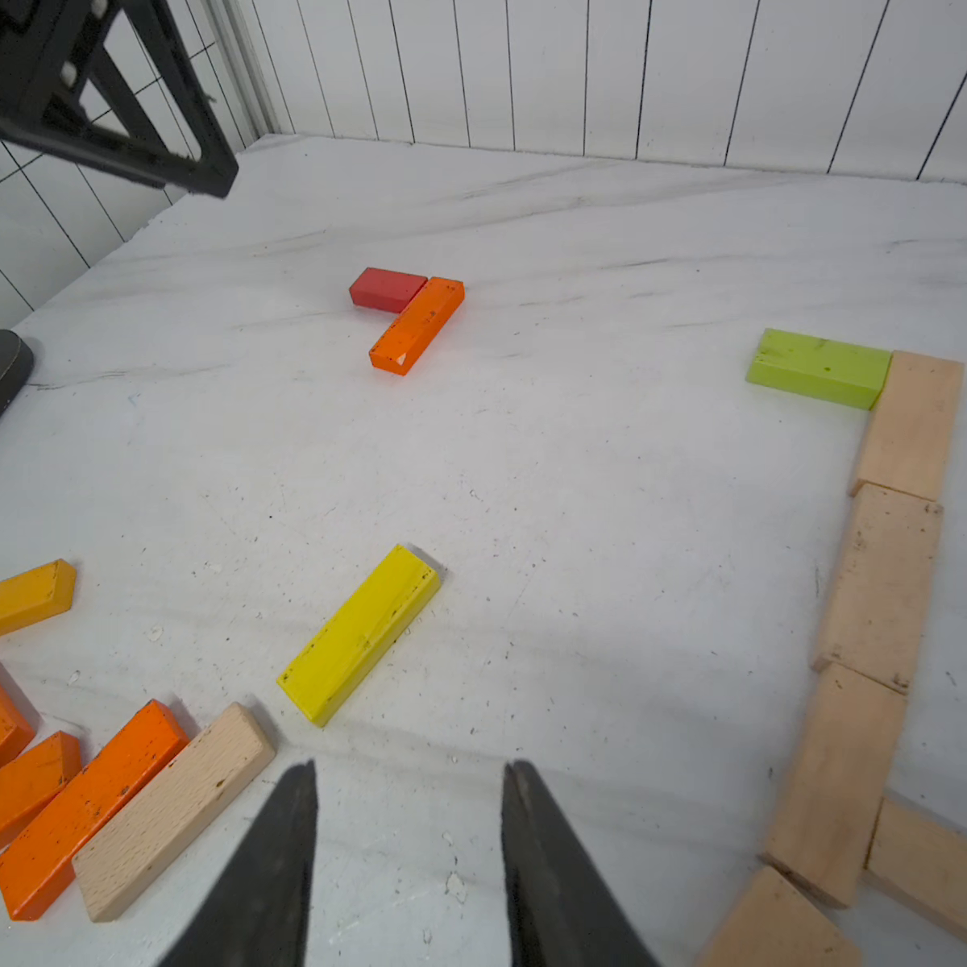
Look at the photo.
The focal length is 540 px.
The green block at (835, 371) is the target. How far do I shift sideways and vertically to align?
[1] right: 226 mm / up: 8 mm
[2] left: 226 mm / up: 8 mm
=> 1
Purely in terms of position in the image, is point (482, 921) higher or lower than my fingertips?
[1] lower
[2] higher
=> 1
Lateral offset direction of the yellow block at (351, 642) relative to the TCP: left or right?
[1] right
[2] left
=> 2
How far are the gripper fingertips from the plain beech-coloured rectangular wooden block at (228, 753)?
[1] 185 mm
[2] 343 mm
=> 1
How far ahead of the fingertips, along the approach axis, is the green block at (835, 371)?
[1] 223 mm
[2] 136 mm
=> 1
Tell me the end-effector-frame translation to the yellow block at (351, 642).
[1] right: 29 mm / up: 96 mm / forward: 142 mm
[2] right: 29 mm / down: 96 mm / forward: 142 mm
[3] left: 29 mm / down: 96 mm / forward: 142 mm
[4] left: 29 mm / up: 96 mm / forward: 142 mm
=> 3
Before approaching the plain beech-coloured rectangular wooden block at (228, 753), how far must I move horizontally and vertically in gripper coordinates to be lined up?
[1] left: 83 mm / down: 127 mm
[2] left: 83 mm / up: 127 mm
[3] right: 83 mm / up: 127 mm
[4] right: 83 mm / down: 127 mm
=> 1
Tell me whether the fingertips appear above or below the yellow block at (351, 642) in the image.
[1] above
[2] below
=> 2
